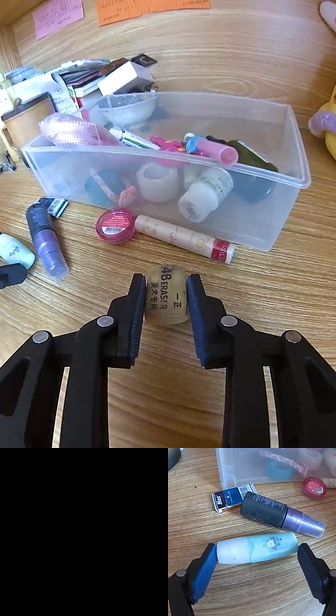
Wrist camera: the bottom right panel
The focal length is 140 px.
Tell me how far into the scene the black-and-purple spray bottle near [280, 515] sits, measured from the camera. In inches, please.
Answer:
5
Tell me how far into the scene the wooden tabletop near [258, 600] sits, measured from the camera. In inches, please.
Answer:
4
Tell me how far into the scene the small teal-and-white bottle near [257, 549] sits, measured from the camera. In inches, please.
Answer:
5
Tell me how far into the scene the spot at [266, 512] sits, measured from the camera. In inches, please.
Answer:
5
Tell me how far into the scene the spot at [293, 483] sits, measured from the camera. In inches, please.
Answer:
7
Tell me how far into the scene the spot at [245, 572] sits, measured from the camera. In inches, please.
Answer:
5
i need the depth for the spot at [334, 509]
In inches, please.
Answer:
6
